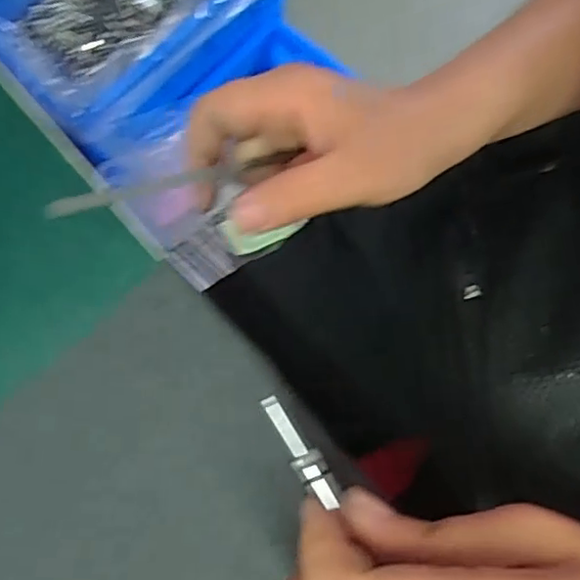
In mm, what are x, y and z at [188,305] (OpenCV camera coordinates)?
(-40, 6, 224)

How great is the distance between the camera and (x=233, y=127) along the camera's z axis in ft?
0.772

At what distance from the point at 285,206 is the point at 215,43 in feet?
2.100

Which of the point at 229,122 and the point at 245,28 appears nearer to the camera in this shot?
the point at 229,122

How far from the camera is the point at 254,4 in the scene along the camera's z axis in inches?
30.74

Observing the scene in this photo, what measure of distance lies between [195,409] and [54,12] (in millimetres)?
817

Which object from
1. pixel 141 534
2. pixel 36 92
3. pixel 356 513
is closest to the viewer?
pixel 356 513

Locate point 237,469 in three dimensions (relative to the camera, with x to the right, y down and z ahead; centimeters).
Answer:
(-1.9, 6.2, 20.7)

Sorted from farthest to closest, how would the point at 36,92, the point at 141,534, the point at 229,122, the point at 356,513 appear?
1. the point at 36,92
2. the point at 229,122
3. the point at 141,534
4. the point at 356,513

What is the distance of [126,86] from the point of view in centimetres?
71.8

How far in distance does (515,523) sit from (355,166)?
0.424 feet

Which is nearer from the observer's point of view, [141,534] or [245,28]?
[141,534]

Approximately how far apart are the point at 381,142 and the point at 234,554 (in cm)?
15.8

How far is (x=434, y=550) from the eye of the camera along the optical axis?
0.544 ft

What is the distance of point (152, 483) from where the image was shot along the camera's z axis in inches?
8.16

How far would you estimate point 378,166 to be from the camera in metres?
0.228

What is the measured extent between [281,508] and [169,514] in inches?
1.52

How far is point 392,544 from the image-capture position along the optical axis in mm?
167

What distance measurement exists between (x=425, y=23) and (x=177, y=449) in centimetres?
157.7

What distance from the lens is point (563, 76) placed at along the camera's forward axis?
0.283 metres

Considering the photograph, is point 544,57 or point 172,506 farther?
point 544,57

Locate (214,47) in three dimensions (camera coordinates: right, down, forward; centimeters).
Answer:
(-10.5, -33.4, 78.2)

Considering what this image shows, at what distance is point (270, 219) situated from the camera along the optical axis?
22.9 cm
